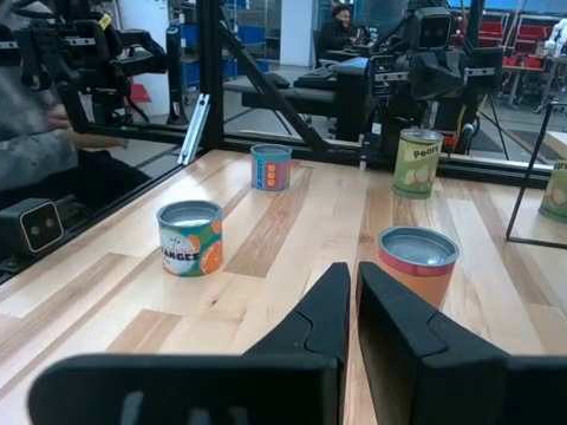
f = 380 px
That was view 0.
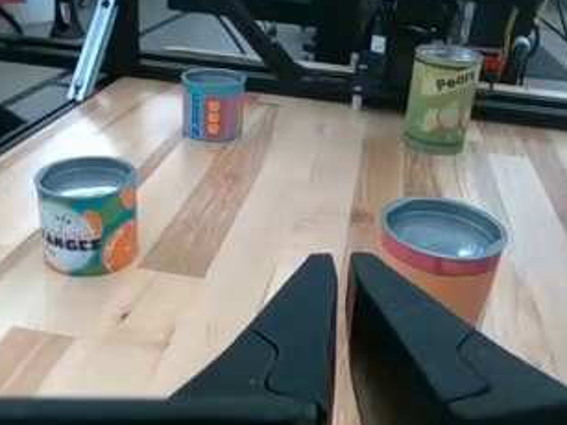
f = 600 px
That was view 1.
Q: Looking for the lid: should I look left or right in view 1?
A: Right.
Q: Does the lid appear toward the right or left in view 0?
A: Right.
